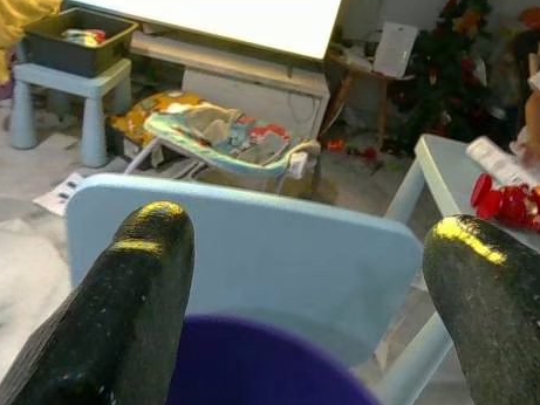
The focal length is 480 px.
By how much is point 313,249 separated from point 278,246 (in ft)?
0.12

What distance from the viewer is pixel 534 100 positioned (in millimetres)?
1375

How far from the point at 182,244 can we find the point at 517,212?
0.92 meters

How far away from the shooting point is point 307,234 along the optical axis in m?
0.49

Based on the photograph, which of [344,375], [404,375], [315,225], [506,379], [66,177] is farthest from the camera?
[66,177]

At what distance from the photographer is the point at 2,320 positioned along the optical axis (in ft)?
3.37

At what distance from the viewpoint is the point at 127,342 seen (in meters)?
0.06

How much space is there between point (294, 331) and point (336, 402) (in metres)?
0.15

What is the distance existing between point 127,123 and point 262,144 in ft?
1.47

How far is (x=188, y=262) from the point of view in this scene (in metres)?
0.10

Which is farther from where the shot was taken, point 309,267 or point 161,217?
point 309,267

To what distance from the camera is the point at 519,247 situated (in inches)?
3.24

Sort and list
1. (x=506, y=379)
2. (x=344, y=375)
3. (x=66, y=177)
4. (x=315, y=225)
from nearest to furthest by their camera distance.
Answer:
1. (x=506, y=379)
2. (x=344, y=375)
3. (x=315, y=225)
4. (x=66, y=177)

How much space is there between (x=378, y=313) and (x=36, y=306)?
83.8 centimetres

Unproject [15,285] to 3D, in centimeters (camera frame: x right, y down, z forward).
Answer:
(-58.2, 18.8, 110.5)

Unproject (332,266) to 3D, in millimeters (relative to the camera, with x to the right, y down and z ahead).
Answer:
(66, 67, 507)

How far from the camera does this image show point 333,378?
1.268 ft

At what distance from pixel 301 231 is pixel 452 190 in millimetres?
622

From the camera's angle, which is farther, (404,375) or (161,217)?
(404,375)

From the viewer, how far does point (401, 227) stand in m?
0.51

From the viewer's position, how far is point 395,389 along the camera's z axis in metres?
1.02

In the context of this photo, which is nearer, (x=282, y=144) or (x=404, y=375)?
(x=404, y=375)

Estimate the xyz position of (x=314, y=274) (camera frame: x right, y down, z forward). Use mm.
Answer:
(47, 76, 509)
